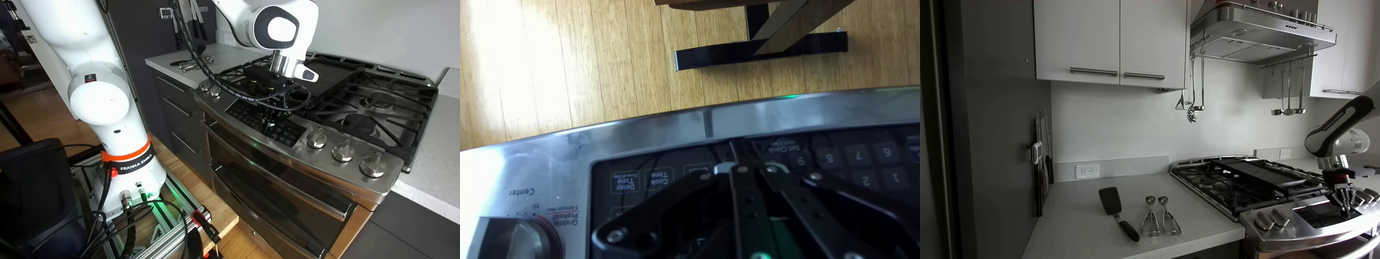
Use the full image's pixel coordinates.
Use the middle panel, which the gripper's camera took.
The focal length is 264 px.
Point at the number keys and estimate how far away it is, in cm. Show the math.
Position in the image: (859, 155)
Opposite edges: (856, 144), (859, 165)
Span in pixels = √((859 − 856)² + (165 − 144)²) = 21 px
Physical span ≈ 1.4 cm
Depth = focal length × physical span / span in pixels = 264 × 1.4 / 21 = 17.6 cm
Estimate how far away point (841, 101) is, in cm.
18.2
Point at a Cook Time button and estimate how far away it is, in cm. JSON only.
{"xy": [659, 179], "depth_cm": 17.4}
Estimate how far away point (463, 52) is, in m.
1.09
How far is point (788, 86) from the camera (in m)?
1.06
